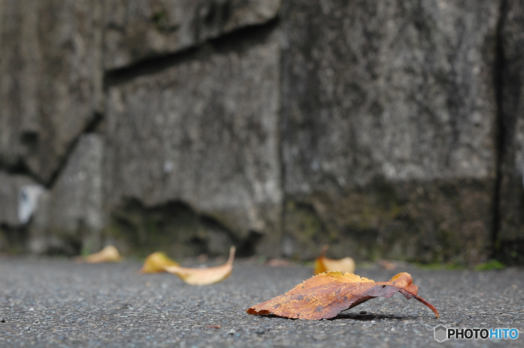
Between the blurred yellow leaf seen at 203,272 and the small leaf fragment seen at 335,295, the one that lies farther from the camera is the blurred yellow leaf.
